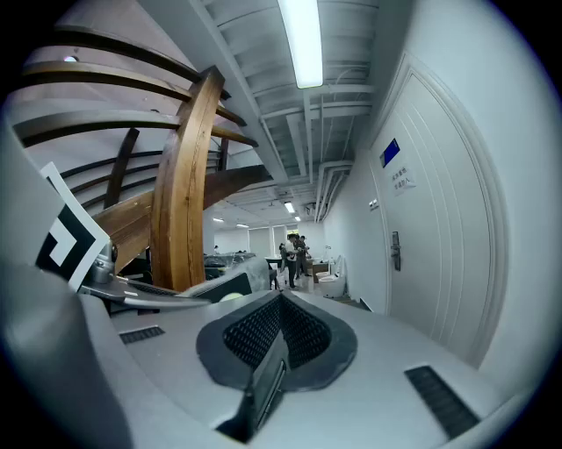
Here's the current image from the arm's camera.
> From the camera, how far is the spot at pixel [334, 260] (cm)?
368.2 cm.
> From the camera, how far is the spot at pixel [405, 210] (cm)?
78.9 cm.
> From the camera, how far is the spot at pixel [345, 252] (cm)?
283.6 cm.
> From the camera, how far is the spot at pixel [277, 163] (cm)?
189.5 cm.
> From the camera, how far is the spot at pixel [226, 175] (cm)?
92.3 cm.
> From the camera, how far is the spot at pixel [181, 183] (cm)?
40.2 cm.
